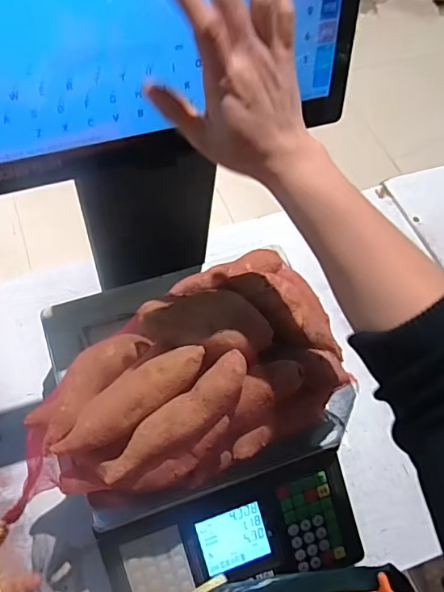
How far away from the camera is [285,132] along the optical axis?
0.38m

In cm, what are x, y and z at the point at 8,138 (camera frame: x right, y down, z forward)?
(-18.1, -13.0, 40.8)

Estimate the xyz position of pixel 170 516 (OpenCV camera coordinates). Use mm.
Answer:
(-62, 262, 554)

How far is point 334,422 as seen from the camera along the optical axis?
59.6cm

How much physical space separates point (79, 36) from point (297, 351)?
13.77 inches

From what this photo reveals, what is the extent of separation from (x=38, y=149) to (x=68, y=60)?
0.08m

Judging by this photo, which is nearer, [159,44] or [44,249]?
[159,44]

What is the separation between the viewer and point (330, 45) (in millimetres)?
465

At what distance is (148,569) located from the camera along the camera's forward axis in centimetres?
54.9

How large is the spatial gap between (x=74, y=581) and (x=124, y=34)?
2.093 feet

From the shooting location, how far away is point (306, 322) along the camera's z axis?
0.51 metres

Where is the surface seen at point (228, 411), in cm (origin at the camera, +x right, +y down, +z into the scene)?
(0.5, 11.7, 47.8)

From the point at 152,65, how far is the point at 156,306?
0.22 meters

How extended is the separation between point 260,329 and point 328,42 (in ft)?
0.88

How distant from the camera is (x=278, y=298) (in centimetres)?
50.6

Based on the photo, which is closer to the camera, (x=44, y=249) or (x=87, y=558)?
(x=87, y=558)

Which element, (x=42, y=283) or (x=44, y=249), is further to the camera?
(x=44, y=249)

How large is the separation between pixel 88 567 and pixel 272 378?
38.2 cm

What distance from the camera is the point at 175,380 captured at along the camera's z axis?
1.536 ft

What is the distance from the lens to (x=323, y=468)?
1.993 feet

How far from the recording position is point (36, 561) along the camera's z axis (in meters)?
0.62

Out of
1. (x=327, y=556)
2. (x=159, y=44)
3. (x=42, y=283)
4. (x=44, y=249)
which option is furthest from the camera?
(x=44, y=249)

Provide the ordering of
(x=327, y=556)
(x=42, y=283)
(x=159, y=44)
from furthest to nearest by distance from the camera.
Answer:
(x=42, y=283) → (x=327, y=556) → (x=159, y=44)
